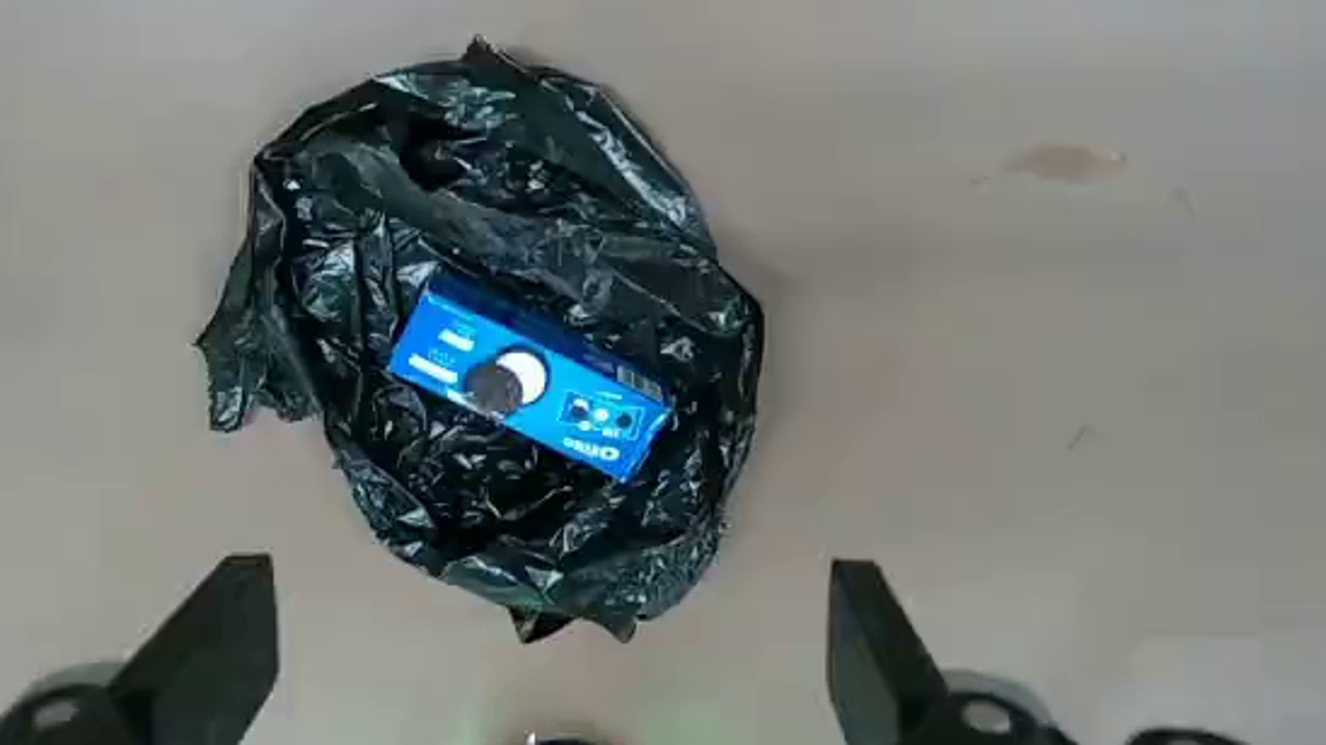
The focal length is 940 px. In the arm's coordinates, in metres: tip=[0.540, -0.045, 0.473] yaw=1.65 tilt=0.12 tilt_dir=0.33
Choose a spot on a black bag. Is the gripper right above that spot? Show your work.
Black bag: pixel (482, 165)
Where the gripper would land: (582, 191)
Error right in the image ≈ -0.056 m
Error up in the image ≈ 0.014 m
Image right, in the arm's axes = (cos(yaw), sin(yaw)) = (cos(1.65), sin(1.65)) = (-0.079, 0.997)
Image up, in the arm's axes = (-sin(yaw), cos(yaw)) = (-0.997, -0.079)
Move = error right × image right + error up × image up = -0.056 × (-0.079, 0.997) + 0.014 × (-0.997, -0.079) = (-0.010, -0.057) m
New position = tip + move = (0.540, -0.045) + (-0.010, -0.057) = (0.530, -0.102) m
Length of the move = √((-0.010)² + (-0.057)²) = 0.058 m
Lined up (within 0.02 m)? 0.058 ≥ 0.02, so no
